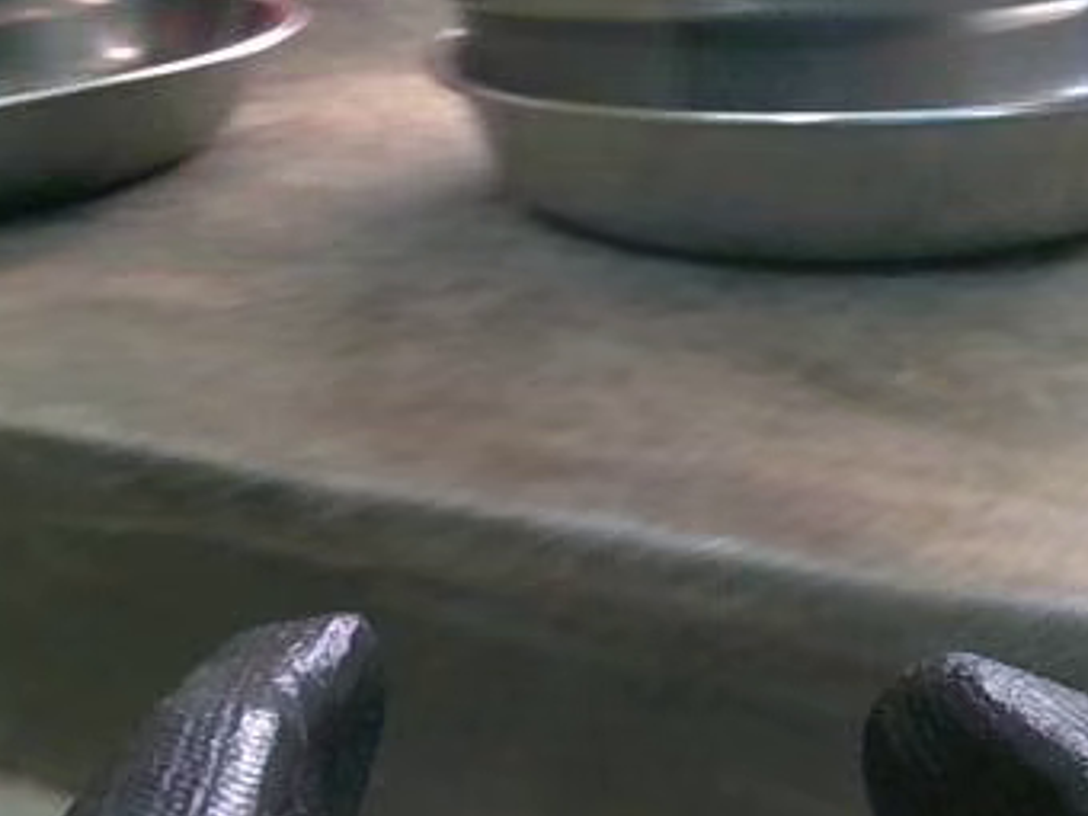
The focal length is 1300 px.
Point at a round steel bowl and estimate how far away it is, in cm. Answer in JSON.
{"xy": [990, 132], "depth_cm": 19.0}
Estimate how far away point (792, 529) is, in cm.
15.0
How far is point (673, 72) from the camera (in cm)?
20.6
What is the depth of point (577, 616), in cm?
15.7
